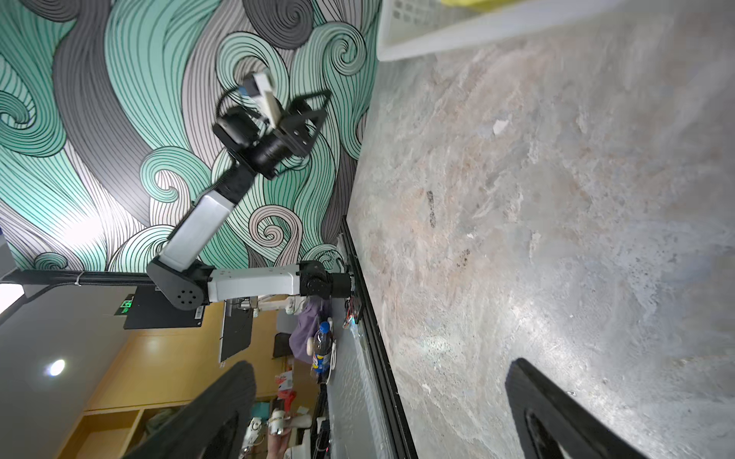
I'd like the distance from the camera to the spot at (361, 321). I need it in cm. Around 60.7 centimetres.
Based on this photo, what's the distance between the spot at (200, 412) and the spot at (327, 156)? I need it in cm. approx 80.1 centimetres
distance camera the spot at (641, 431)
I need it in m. About 0.146 metres from the camera.
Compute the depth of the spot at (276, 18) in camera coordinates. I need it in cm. It's 64.4 centimetres away.
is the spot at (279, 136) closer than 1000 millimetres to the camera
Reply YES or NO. YES.
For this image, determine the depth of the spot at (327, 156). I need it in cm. 82.3 centimetres or so.
